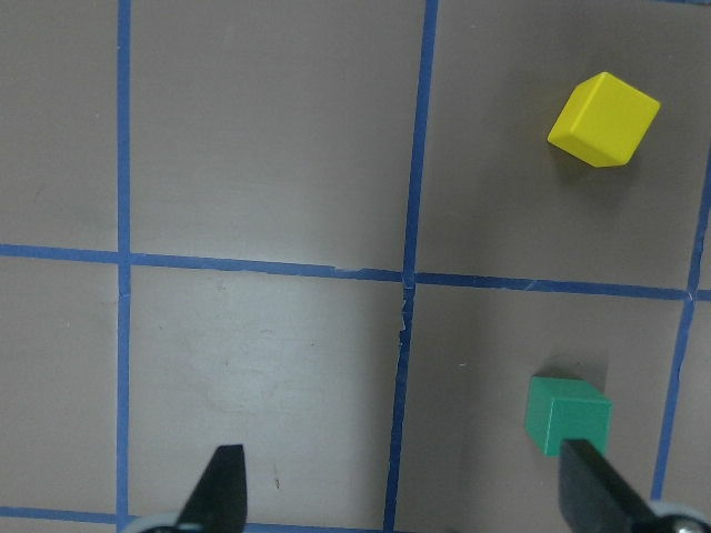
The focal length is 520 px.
the surface at 274,313 distance from viewpoint (cm): 43.8
estimated depth of the surface at 234,514 (cm): 13.3
depth at the surface at 290,114 (cm): 41.5
the surface at 511,284 depth from viewpoint (cm): 43.6
the surface at 84,199 distance from viewpoint (cm): 42.3
distance from camera to the surface at 1,137 (cm): 41.5
